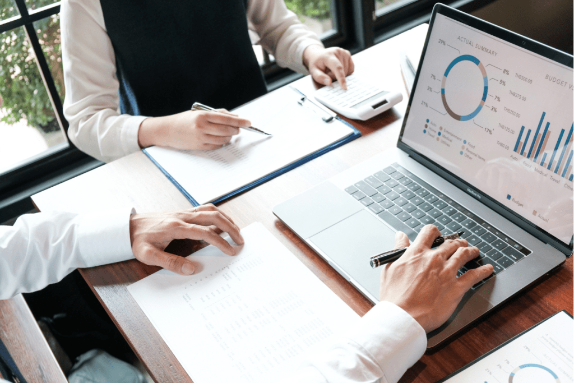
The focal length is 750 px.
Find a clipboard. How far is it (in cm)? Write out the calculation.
Location: (253, 148)
Edges: (170, 180), (339, 118)
Apparent span = sqrt((339 - 170)^2 + (180 - 118)^2) = 180 px
Physical span: about 27.5 cm
Depth = focal length * physical span / apparent span = 750 * 27.5 / 180 = 114.6 cm
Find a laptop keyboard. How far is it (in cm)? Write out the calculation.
Location: (436, 211)
Edges: (360, 180), (519, 259)
Apparent span = sqrt((519 - 360)^2 + (259 - 180)^2) = 178 px
Physical span: about 23.2 cm
Depth = focal length * physical span / apparent span = 750 * 23.2 / 178 = 97.8 cm
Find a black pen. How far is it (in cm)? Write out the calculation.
Location: (399, 252)
Edges: (371, 262), (463, 232)
Apparent span = sqrt((463 - 371)^2 + (262 - 232)^2) = 97 px
Physical span: about 11.7 cm
Depth = focal length * physical span / apparent span = 750 * 11.7 / 97 = 90.5 cm
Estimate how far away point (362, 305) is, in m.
0.890
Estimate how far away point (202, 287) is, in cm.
92.9
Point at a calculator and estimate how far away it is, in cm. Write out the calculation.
Location: (357, 98)
Edges: (314, 95), (400, 101)
Apparent span = sqrt((400 - 314)^2 + (101 - 95)^2) = 86 px
Physical span: about 13.9 cm
Depth = focal length * physical span / apparent span = 750 * 13.9 / 86 = 121.2 cm
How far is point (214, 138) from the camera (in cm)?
115.0
